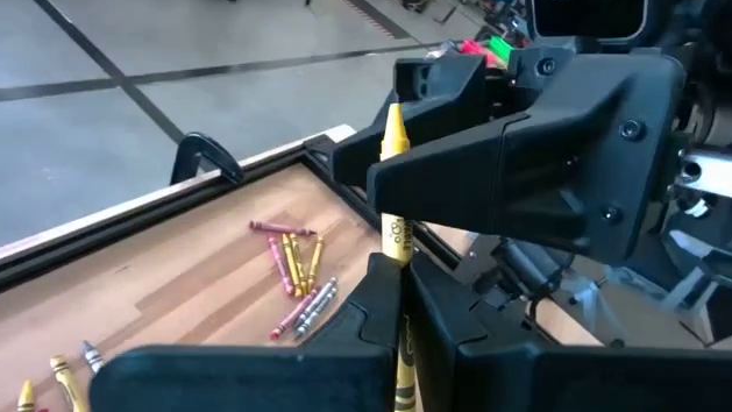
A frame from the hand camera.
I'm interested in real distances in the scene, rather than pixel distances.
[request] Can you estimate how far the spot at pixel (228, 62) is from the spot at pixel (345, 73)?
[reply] 1.02 meters.
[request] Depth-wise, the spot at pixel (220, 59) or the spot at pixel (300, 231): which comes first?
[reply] The spot at pixel (300, 231).
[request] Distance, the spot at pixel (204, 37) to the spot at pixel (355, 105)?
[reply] 1.11 meters.
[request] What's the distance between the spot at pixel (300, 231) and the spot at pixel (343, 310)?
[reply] 0.45 meters.
